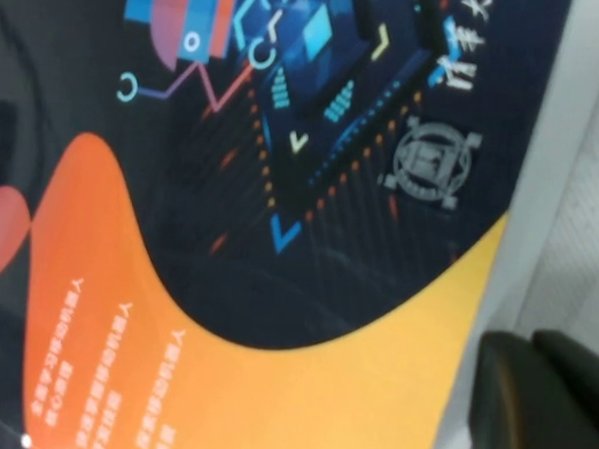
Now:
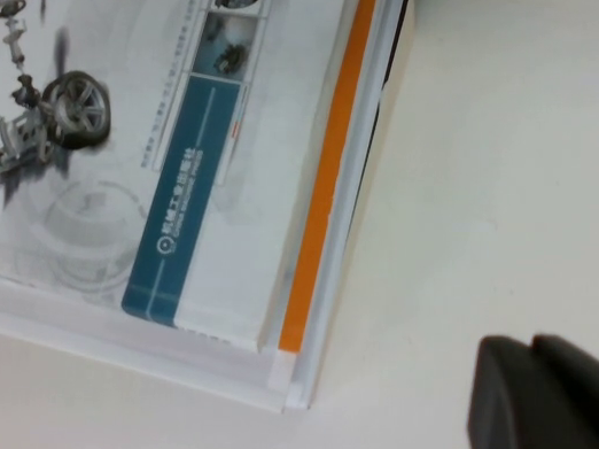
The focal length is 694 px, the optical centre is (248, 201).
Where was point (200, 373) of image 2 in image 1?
out of view
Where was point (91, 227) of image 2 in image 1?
out of view
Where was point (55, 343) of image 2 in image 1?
out of view
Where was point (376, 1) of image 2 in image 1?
out of view
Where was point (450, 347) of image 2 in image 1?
out of view
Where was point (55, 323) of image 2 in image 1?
out of view
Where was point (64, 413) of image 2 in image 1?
out of view
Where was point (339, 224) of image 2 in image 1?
out of view
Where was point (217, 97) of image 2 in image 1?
out of view
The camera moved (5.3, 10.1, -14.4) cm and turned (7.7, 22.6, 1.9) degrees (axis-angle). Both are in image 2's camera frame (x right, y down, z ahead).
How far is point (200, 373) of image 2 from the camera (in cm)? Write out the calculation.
In image 1: out of view, so can't triangulate
Depth by eye ≈ 28.9 cm
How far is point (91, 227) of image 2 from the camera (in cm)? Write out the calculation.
In image 1: out of view, so can't triangulate
Depth by eye ≈ 26.4 cm
